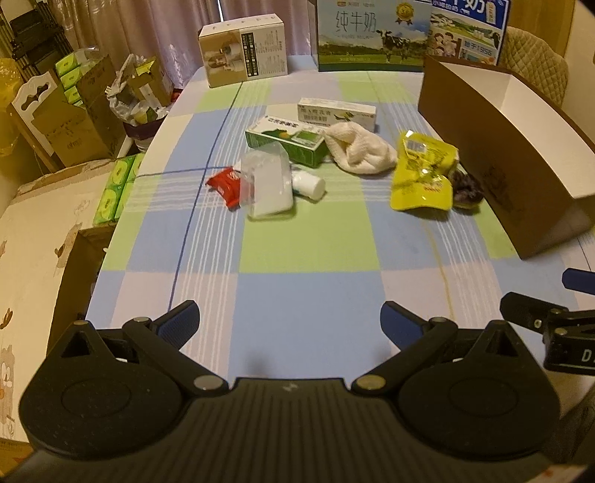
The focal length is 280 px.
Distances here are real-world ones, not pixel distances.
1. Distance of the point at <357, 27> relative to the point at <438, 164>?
Roughly 39.4 cm.
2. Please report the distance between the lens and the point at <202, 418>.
I'd say 4.7 cm.
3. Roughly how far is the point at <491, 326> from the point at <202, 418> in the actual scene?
Around 9.3 cm, point to point.
